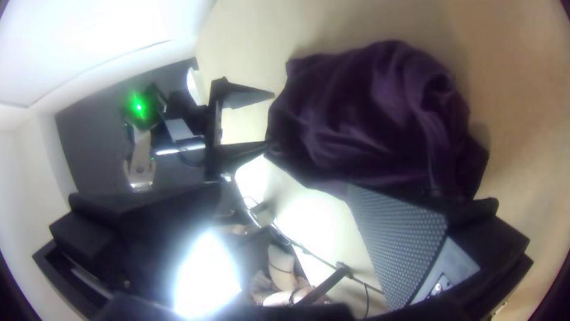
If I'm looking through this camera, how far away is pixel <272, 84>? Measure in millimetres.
381 mm.
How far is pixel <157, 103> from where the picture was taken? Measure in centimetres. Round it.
24 cm.
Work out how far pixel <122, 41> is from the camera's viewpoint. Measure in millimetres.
719 mm.
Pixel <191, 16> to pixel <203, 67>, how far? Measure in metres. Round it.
0.42 m.
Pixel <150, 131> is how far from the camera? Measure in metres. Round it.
0.25 m.
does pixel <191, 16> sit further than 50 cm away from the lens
Yes.
